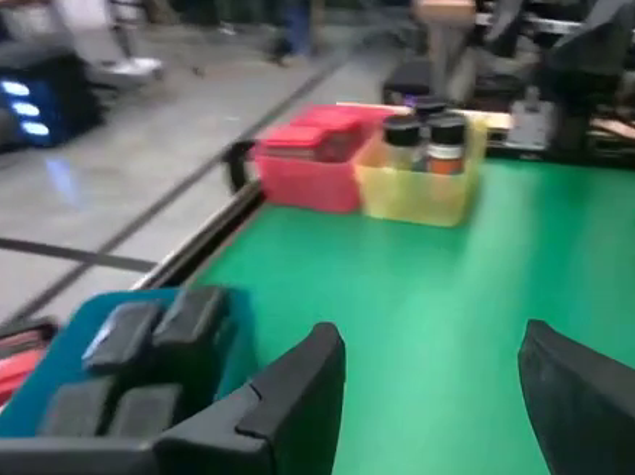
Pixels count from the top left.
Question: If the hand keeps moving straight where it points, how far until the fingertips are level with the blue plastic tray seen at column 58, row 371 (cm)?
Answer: 17.4

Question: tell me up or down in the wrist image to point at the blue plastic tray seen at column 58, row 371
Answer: down

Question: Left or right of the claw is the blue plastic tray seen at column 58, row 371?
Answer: left

